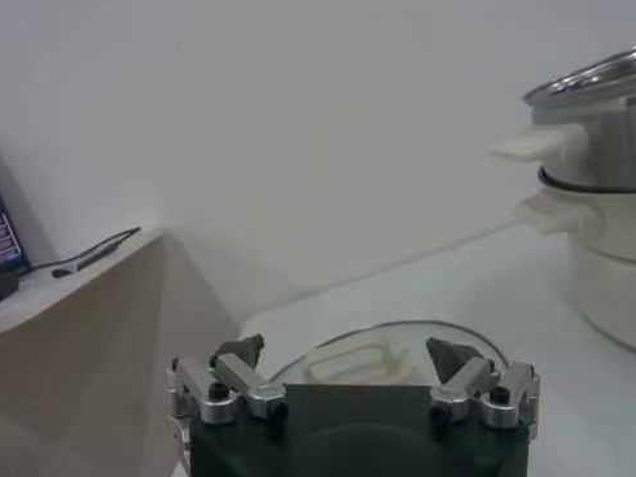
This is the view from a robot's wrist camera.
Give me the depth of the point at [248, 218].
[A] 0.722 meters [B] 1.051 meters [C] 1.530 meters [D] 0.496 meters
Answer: [A] 0.722 meters
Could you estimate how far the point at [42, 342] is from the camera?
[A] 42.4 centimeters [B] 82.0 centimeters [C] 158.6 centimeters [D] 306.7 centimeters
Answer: [B] 82.0 centimeters
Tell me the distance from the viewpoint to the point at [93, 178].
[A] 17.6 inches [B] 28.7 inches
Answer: [B] 28.7 inches
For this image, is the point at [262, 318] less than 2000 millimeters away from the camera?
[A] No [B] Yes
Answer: [B] Yes
